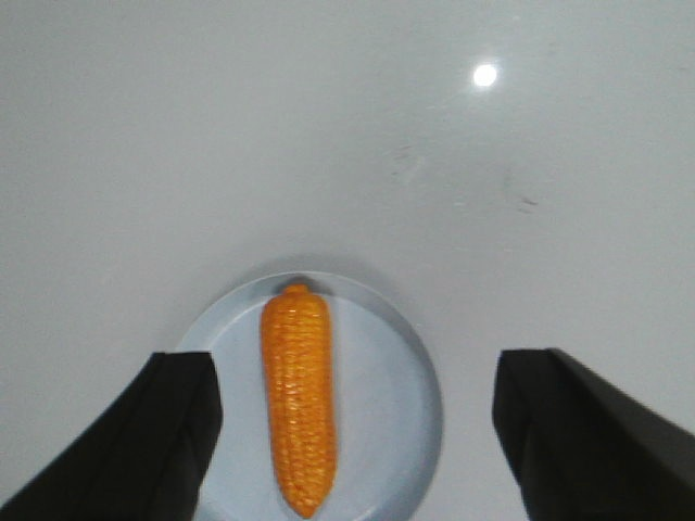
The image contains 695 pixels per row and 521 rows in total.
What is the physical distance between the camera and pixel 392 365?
34.6cm

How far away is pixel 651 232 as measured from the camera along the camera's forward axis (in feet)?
1.14

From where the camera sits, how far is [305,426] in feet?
1.01

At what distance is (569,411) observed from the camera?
0.291ft

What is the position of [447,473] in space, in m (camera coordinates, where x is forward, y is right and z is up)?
(0.335, 0.065, -0.141)

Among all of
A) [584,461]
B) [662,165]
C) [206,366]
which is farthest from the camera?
[662,165]

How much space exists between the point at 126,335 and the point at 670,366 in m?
0.35

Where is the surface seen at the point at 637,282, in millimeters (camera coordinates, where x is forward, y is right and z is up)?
(343, 187, -22)

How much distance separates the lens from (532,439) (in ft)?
0.29

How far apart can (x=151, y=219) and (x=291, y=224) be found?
100mm

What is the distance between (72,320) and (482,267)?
0.924ft

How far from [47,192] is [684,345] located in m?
0.44

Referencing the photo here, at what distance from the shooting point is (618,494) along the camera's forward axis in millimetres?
72

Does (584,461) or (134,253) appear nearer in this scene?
(584,461)

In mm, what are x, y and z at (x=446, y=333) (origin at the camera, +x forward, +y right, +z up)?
(347, 67, -56)

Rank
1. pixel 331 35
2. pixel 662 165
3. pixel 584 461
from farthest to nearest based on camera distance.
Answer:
pixel 331 35
pixel 662 165
pixel 584 461

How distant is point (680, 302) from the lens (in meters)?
0.34

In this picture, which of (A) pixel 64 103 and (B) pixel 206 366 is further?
(A) pixel 64 103

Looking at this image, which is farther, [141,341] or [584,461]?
[141,341]

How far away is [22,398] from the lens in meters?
0.37

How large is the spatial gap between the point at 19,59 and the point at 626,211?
445 mm

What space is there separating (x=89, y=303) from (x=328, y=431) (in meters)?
0.19

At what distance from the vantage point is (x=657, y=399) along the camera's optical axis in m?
0.33
